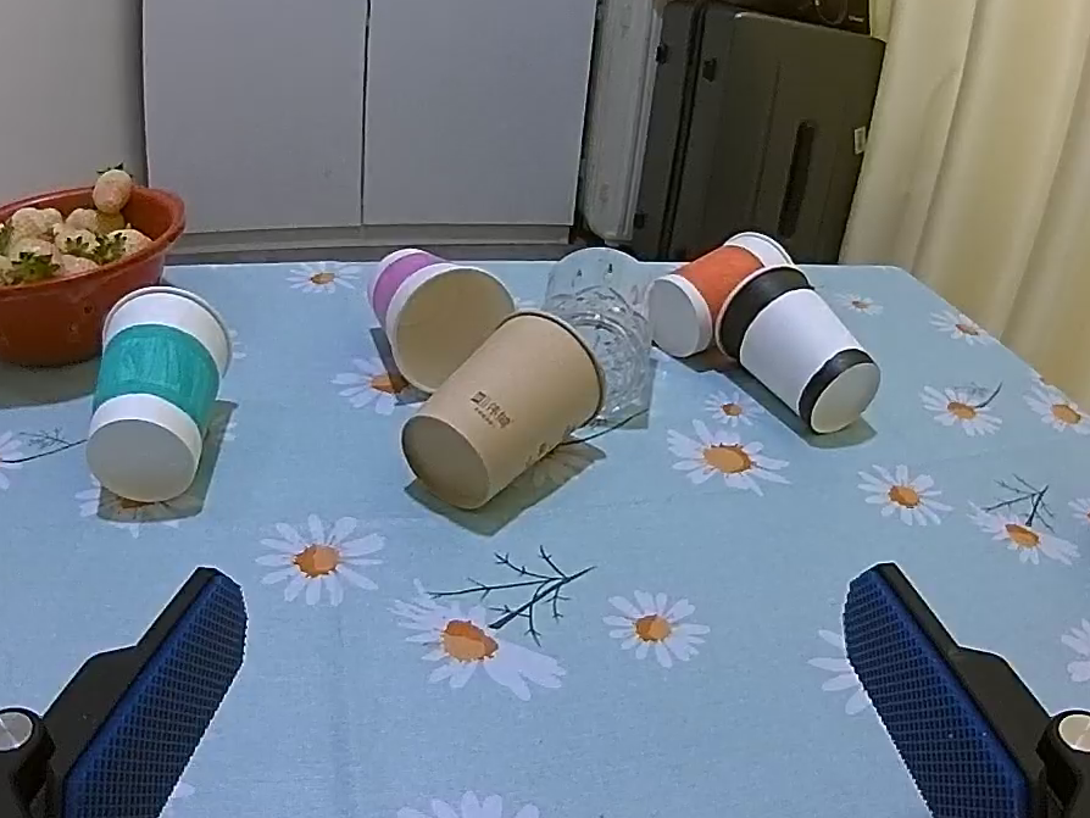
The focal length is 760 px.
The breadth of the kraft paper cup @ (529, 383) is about six centimetres.
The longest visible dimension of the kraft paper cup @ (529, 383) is ten centimetres.
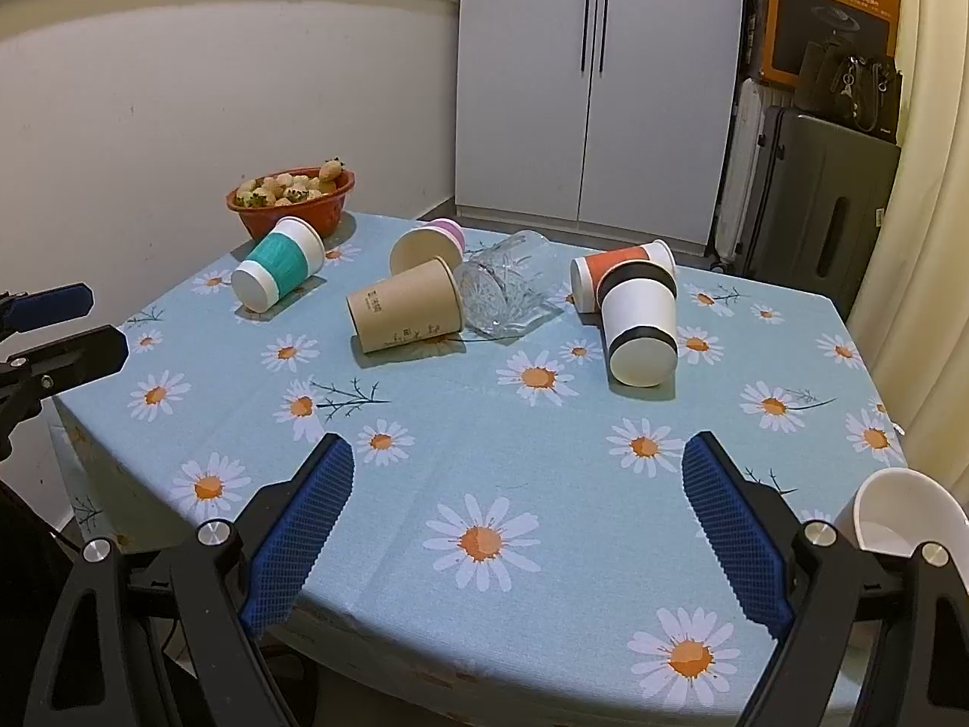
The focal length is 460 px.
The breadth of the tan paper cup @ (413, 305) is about six centimetres.
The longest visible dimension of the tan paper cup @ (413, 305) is nine centimetres.
